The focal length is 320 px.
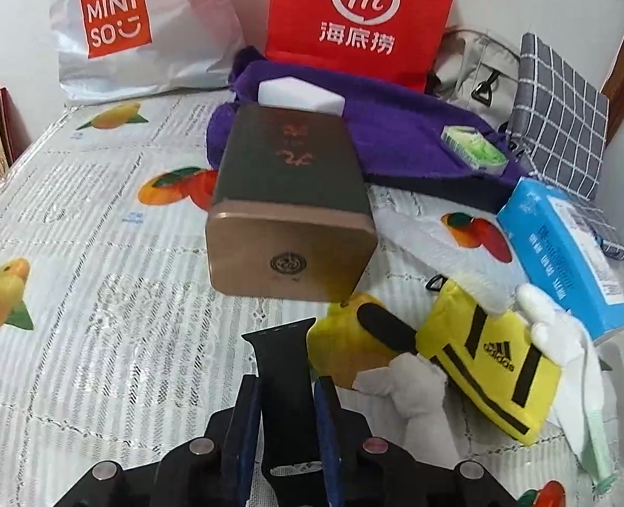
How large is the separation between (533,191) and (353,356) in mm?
226

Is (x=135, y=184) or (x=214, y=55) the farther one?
(x=214, y=55)

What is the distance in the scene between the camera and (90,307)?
0.15 m

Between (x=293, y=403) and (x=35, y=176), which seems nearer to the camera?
(x=293, y=403)

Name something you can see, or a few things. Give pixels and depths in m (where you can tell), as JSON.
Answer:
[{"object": "white plastic bag", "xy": [125, 21]}, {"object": "yellow plush toy", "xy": [474, 354], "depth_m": 0.152}, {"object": "purple towel", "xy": [396, 125], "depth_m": 0.367}, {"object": "brown box", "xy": [292, 203], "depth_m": 0.144}, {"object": "red paper bag", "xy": [364, 11]}, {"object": "fruit-print cover", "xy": [58, 255], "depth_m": 0.171}]

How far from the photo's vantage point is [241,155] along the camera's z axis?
163 mm

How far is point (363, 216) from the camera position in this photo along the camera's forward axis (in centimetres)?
14.8

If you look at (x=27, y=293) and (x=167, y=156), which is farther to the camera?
(x=167, y=156)

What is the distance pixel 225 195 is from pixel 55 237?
152mm

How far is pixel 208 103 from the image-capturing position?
1.094 feet

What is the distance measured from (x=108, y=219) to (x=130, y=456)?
164 mm

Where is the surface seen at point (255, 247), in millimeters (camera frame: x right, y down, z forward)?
(-26, -3, 149)

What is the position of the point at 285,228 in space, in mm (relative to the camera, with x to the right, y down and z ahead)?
(-12, -11, 142)

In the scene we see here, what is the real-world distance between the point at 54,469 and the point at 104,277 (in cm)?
11.9

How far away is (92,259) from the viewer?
175 mm

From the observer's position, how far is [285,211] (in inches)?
5.54

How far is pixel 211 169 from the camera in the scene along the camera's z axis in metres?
0.25

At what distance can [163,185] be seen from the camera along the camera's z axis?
229 millimetres
